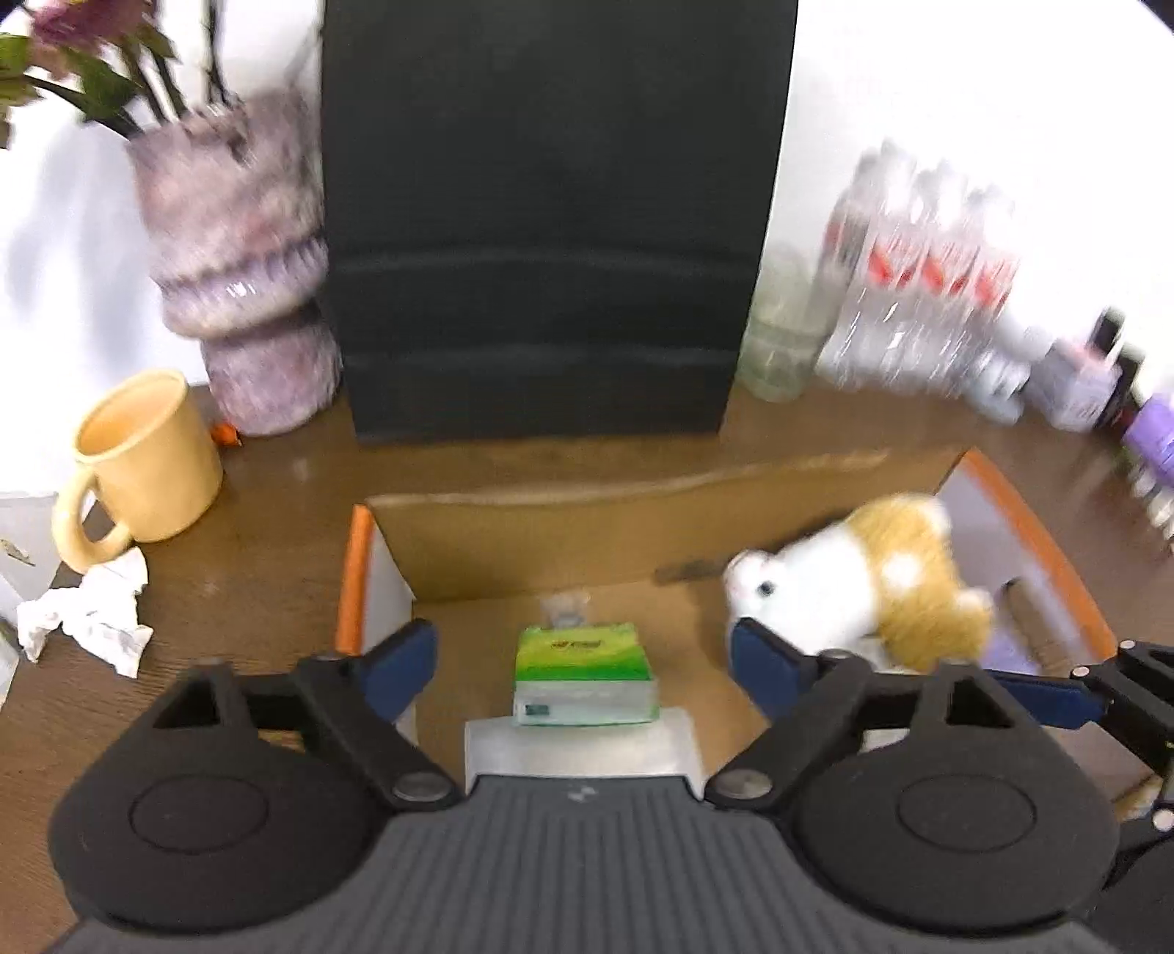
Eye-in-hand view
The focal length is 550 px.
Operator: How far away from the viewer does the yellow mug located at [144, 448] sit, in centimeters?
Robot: 24.1 cm.
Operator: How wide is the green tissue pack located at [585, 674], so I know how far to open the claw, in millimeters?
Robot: 46 mm.
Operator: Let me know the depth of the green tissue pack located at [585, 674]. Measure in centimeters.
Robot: 18.0 cm.
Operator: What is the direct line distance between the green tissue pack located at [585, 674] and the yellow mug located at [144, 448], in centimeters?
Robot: 27.6 cm.
